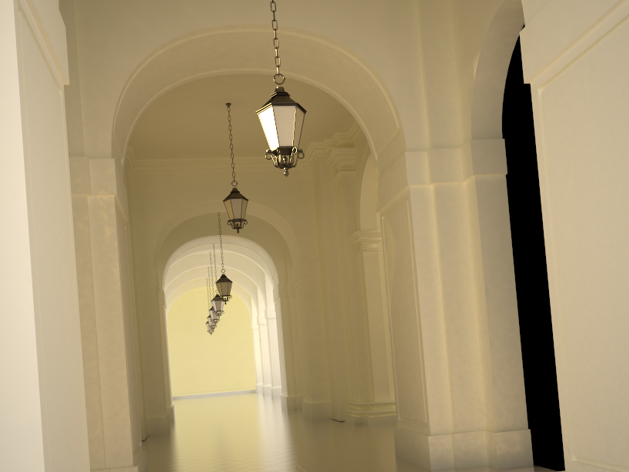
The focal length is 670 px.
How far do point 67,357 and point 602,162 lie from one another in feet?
12.3

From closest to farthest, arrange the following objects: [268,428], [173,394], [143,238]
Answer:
[268,428]
[143,238]
[173,394]

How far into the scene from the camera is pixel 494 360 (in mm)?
8027

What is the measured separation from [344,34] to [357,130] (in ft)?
21.4

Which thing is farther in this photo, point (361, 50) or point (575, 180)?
point (361, 50)

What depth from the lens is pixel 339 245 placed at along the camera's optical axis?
16.1 metres

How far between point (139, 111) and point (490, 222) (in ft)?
16.0

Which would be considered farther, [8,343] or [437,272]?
[437,272]

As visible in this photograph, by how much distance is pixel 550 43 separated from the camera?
5.33 metres

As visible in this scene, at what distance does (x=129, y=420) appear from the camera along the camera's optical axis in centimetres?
753

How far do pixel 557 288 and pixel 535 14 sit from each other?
216 cm

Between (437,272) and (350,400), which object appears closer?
(437,272)

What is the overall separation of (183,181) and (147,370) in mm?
4697

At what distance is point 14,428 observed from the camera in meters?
3.22

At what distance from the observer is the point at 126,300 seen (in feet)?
27.6

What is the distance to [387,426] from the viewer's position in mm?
13520

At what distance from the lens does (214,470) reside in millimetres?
9301

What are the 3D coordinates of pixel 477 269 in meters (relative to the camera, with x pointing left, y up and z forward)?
(-2.02, -0.42, 8.40)

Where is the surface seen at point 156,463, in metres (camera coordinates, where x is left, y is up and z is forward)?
(2.57, -3.68, 10.52)

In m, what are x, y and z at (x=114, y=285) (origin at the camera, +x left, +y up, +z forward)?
(2.32, -0.57, 7.81)

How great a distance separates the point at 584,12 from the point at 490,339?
4208 mm

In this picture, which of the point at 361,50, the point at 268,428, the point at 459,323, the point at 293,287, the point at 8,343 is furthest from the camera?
the point at 293,287

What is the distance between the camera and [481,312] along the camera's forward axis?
27.1 ft
